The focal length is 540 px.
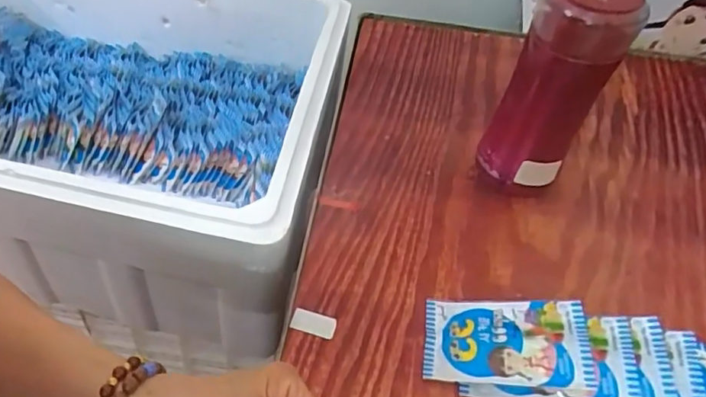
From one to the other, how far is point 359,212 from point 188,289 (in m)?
0.181

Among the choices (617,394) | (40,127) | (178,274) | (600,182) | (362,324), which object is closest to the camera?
(617,394)

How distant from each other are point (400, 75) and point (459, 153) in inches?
5.21

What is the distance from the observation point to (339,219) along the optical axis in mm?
479

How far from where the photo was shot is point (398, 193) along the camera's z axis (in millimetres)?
505

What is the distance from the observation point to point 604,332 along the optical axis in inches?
15.74

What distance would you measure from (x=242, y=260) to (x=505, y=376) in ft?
0.703

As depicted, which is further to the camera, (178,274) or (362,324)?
(178,274)

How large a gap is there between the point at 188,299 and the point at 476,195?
0.958 ft

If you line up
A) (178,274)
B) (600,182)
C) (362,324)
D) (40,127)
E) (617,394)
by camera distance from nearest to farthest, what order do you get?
(617,394) < (362,324) < (178,274) < (600,182) < (40,127)

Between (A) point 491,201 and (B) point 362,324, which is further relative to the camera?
(A) point 491,201

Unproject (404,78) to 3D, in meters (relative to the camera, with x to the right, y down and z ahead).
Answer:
(0.054, -0.138, 0.628)

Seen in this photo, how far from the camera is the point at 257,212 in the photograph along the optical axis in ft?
1.463

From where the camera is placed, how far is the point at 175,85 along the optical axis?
72.6 cm

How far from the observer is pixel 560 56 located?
0.419 metres

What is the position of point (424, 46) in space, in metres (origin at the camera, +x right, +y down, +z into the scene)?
(0.082, -0.184, 0.667)

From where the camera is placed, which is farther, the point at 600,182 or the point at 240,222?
the point at 600,182

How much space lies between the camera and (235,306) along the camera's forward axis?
51.7 centimetres

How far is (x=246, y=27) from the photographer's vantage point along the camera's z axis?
0.735 metres

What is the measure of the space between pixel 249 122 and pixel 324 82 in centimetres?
15.9

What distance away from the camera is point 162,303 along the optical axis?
537 mm

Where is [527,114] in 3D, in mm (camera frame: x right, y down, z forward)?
(135, -68, 462)

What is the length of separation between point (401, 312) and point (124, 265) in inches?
10.36
